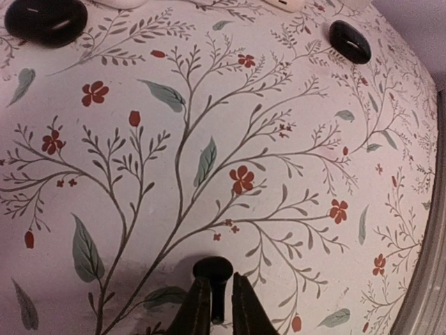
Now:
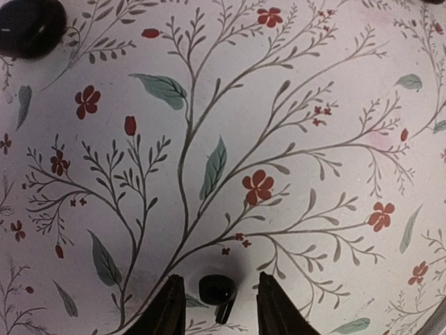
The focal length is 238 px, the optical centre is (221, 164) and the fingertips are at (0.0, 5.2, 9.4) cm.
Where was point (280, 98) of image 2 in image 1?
[255, 115]
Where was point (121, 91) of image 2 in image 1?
[129, 90]
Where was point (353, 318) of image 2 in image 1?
[335, 309]
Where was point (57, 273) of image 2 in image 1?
[20, 267]
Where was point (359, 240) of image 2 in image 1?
[326, 230]
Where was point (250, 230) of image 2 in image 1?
[238, 217]
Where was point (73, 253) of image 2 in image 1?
[47, 242]
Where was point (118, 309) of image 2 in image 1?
[95, 314]
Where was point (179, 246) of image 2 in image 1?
[172, 232]
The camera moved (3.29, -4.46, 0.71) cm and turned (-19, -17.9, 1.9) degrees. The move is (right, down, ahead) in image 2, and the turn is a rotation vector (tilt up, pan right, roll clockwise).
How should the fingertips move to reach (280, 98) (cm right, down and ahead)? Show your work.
Match in image 1: (255, 115)
Lens distortion: small
Without the rotation = (255, 115) rotated by (19, 17.9, -1.9) degrees = (346, 8)
Shift in y = 8 - 98 = -90 px
Pixels from centre = 8 - 164 = -156 px
Depth = (focal length · move down - pixels from centre · move ahead) / shift = (238 · (-4.46) - (-156) · 0.71) / (-90) = (-1061.48 - (-110.76)) / (-90) = -950.72 / (-90) = 10.6 cm
Right of the camera ≈ 2.8 cm
Down from the camera ≈ -3.0 cm
Offset = (right, down, depth) - fingertips = (2.8, -3.0, 10.6) - (0.0, 5.2, 9.4) = (2.8, -8.2, 1.2) cm
Between the fingers? no
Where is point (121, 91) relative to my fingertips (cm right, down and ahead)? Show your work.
Match in image 1: (129, 90)
Lens distortion: significant, but it mostly cancels in the depth
Without the rotation = (129, 90) rotated by (19, 17.9, -1.9) degrees = (196, 2)
Shift in y = 2 - 91 = -89 px
Pixels from centre = 2 - 164 = -162 px
Depth = (focal length · move down - pixels from centre · move ahead) / shift = (238 · (-4.46) - (-162) · 0.71) / (-89) = (-1061.48 - (-115.02)) / (-89) = -946.46 / (-89) = 10.6 cm
Right of the camera ≈ -4.9 cm
Down from the camera ≈ -3.6 cm
Offset = (right, down, depth) - fingertips = (-4.9, -3.6, 10.6) - (0.0, 5.2, 9.4) = (-4.9, -8.8, 1.2) cm
Between the fingers? no
